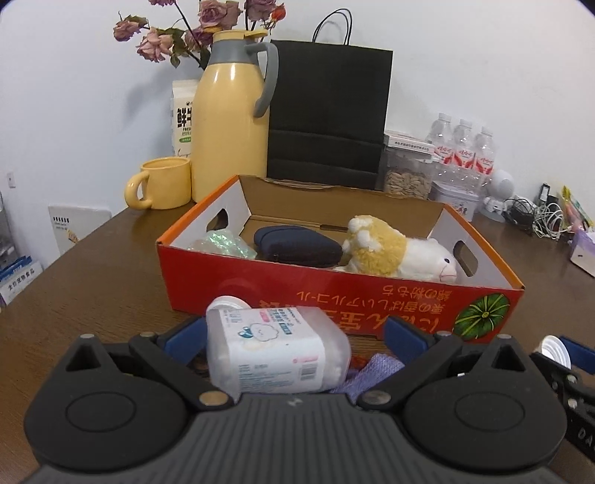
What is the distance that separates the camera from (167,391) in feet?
0.188

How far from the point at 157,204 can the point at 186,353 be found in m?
0.399

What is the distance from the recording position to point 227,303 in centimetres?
20.1

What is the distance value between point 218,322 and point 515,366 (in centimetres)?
15.3

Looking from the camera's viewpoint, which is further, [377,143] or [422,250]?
[377,143]

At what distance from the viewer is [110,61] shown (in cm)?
55.6

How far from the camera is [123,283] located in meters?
0.264

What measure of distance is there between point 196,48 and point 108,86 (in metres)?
0.402

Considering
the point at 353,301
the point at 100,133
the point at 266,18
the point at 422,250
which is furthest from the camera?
the point at 100,133

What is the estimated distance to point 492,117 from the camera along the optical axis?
0.530 m

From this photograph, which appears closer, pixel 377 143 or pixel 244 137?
pixel 244 137

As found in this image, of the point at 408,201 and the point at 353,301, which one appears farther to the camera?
the point at 408,201

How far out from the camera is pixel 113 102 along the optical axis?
0.621 metres

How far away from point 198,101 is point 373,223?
1.099 feet

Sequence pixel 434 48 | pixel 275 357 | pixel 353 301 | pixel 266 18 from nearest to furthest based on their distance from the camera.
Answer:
pixel 275 357, pixel 353 301, pixel 266 18, pixel 434 48

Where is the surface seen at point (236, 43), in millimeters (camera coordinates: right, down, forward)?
(-96, -330, 350)

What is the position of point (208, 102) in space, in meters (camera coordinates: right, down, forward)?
(-0.138, -0.231, 0.381)

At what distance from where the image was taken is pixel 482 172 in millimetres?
553

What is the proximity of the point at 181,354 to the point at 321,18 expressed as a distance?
0.704 meters

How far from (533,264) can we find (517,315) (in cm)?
22.2

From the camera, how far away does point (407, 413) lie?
51mm

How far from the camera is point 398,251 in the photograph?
0.255 meters

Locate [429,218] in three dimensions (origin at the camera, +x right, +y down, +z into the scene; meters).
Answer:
(0.207, -0.046, 0.394)
